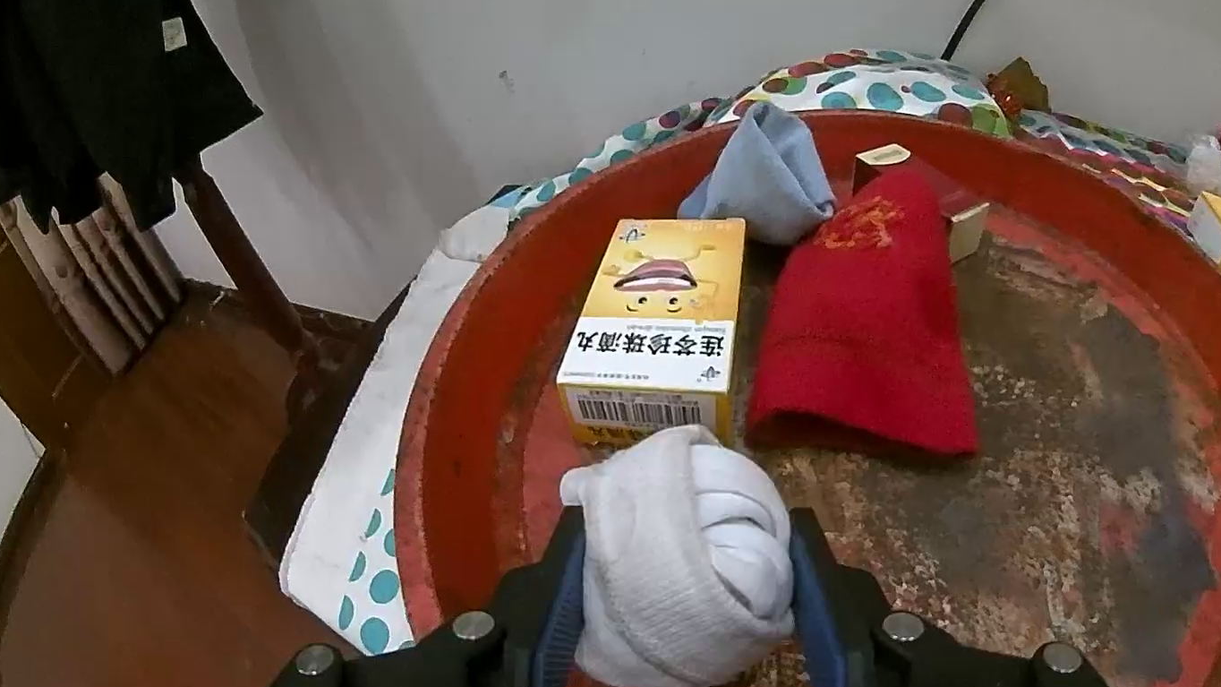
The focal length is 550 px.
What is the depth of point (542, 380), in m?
0.198
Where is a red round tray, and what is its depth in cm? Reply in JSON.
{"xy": [1140, 508], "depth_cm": 13.4}
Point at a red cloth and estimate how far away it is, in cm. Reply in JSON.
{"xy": [862, 363], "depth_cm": 15.2}
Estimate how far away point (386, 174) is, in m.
0.697
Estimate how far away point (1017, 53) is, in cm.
33.0
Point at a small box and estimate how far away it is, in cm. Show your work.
Pixel: (648, 358)
Opposite edges: (576, 325), (734, 337)
Span in the image = sqrt((734 - 576)^2 + (337 - 325)^2) = 158 px
Physical span: about 5.0 cm
Depth = focal length * physical span / span in the image = 550 * 5.0 / 158 = 17.4 cm
